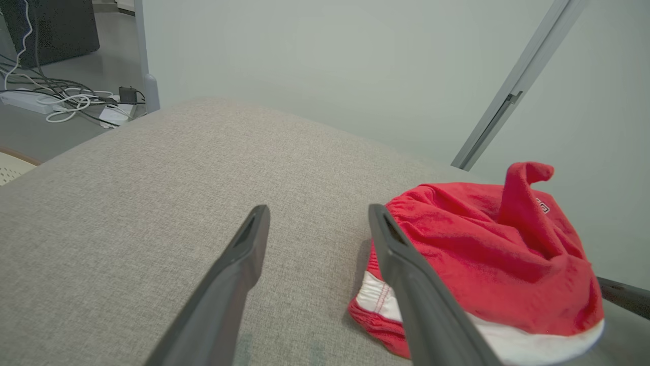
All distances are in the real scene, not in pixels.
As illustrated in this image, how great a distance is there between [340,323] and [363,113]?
2.033 ft

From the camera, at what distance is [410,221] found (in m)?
0.184

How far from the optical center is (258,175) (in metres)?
0.274

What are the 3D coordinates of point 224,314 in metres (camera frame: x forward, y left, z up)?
(0.063, 0.025, -0.035)

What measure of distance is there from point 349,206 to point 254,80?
1.934 ft

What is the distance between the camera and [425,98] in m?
0.664

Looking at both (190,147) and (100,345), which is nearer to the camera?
(100,345)

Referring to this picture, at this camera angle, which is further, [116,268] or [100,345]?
[116,268]

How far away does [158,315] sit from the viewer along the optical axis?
0.501ft

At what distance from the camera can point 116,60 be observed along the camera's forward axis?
1462mm

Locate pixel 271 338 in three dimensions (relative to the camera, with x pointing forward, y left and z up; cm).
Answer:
(15.7, 3.2, -10.2)

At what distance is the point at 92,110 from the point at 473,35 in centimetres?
135.8

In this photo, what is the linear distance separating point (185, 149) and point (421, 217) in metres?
0.262

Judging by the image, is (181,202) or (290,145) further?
(290,145)

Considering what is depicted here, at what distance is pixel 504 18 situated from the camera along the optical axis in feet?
1.773

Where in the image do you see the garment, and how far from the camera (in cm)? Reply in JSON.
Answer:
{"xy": [485, 260], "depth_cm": 18.1}

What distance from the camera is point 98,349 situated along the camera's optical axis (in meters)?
0.134

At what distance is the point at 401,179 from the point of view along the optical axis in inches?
13.63
